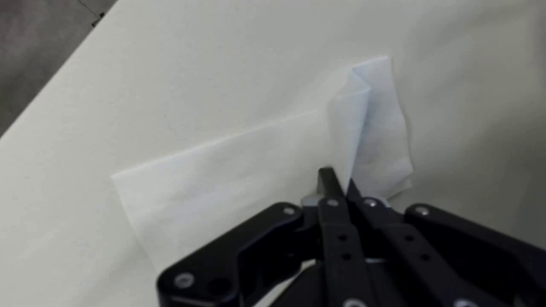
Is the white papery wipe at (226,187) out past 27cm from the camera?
no

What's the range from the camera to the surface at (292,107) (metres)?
0.177m

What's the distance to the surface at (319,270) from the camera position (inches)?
3.6in

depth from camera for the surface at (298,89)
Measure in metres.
0.175m

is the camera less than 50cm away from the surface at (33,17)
no

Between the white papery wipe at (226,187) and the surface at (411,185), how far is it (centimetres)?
11.5cm

